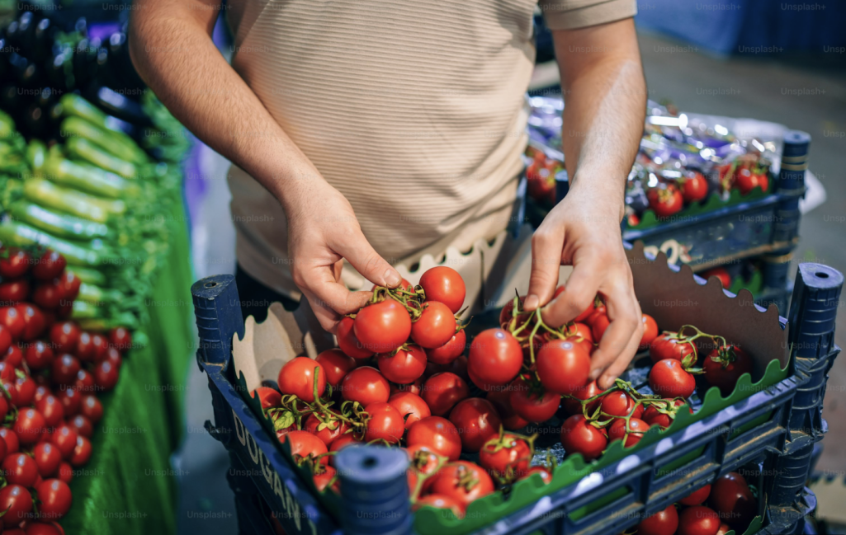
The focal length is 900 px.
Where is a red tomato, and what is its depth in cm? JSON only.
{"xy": [463, 481], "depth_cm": 67.0}
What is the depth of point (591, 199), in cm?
79.1
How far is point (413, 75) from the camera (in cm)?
89.6
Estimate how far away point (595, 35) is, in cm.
94.5
